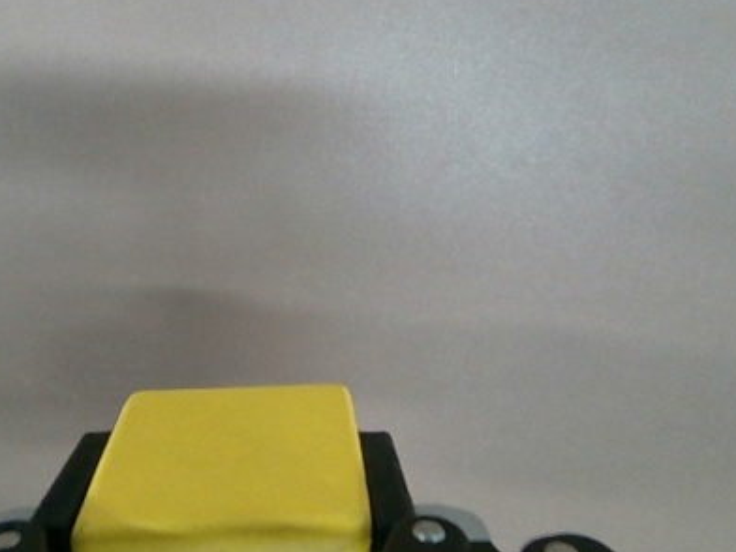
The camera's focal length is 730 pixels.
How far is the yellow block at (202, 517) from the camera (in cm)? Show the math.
Actual size ≈ 4.8 cm
Endpoints: (77, 517), (370, 517)
Size in pixels = 370 - 77 = 293 px
Distance from the camera = focal length · actual size / size in pixels = 730 · 4.8 / 293 = 12.0 cm
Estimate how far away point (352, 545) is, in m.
0.117
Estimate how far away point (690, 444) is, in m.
0.259
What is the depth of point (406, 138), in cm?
25.0
